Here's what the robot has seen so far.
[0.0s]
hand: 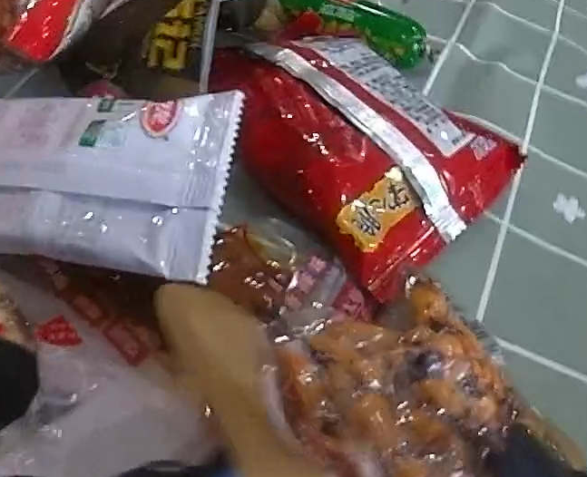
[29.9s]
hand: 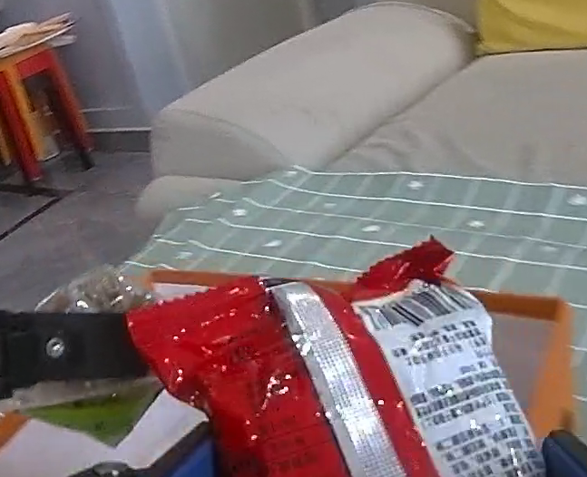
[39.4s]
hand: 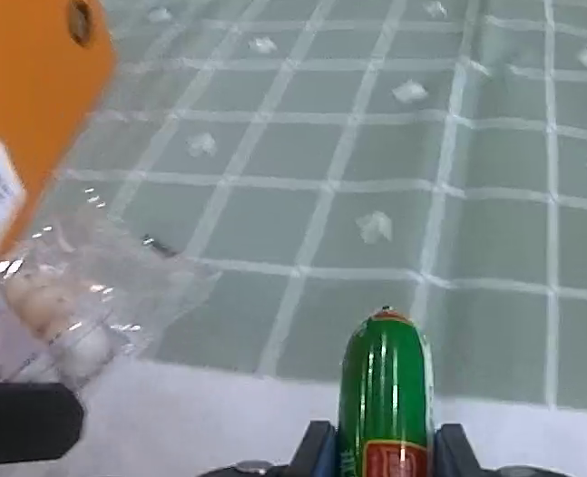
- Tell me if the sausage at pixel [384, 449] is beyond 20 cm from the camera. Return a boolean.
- False
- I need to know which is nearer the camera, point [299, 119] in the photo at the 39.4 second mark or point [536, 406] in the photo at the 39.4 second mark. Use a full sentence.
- Comparing point [299, 119] in the photo at the 39.4 second mark and point [536, 406] in the photo at the 39.4 second mark, the smaller distance from the camera belongs to point [536, 406] in the photo at the 39.4 second mark.
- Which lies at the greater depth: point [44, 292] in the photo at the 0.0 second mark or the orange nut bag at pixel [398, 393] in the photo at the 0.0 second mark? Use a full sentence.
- Comparing point [44, 292] in the photo at the 0.0 second mark with the orange nut bag at pixel [398, 393] in the photo at the 0.0 second mark, the object at greater depth is point [44, 292] in the photo at the 0.0 second mark.
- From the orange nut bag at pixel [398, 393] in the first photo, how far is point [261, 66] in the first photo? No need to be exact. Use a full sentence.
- Between the orange nut bag at pixel [398, 393] in the first photo and point [261, 66] in the first photo, the distance is 12 cm.
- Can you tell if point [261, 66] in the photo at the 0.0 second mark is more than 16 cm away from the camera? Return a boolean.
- True
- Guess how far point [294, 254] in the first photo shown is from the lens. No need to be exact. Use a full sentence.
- The depth of point [294, 254] in the first photo shown is 20 cm.
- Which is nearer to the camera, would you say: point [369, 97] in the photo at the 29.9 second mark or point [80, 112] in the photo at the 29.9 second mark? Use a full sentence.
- Comparing point [369, 97] in the photo at the 29.9 second mark and point [80, 112] in the photo at the 29.9 second mark, the smaller distance from the camera belongs to point [369, 97] in the photo at the 29.9 second mark.
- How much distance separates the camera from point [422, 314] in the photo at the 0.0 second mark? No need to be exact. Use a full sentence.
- Point [422, 314] in the photo at the 0.0 second mark sits 18 cm from the camera.
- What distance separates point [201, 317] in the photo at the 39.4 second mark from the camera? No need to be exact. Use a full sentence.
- In camera coordinates, point [201, 317] in the photo at the 39.4 second mark has a depth of 25 cm.
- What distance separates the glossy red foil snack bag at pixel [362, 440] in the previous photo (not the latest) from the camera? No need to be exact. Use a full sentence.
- The camera's distance to the glossy red foil snack bag at pixel [362, 440] in the previous photo (not the latest) comes out to 12 cm.
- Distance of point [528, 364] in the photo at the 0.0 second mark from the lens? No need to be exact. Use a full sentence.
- By my estimate, point [528, 364] in the photo at the 0.0 second mark is 20 cm from the camera.
